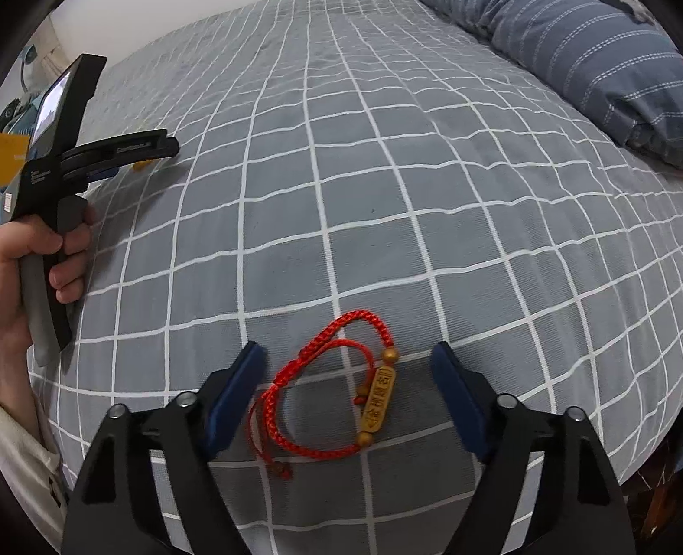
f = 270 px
farther one between point [545, 158] and point [453, 279] = Point [545, 158].
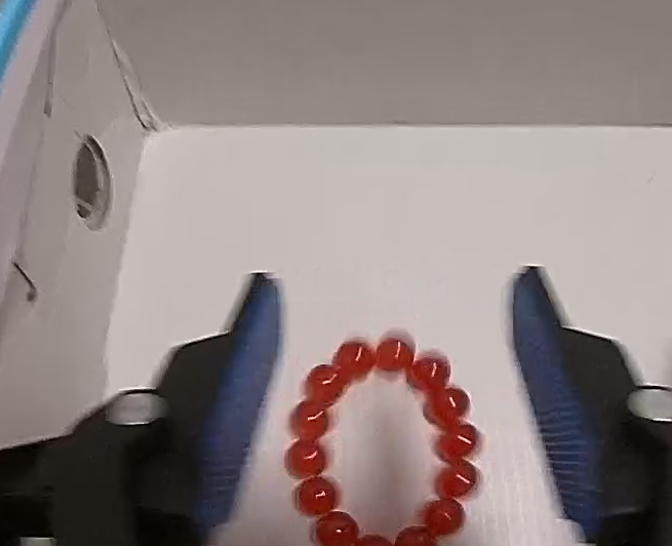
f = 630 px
farther one between point [38, 219] and point [299, 23] = Point [299, 23].
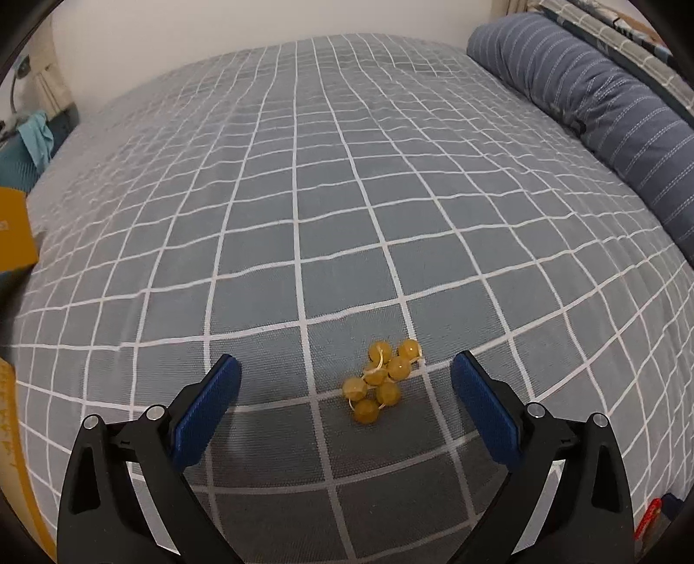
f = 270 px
farther one between point [250, 361] and point [279, 242] = Point [279, 242].
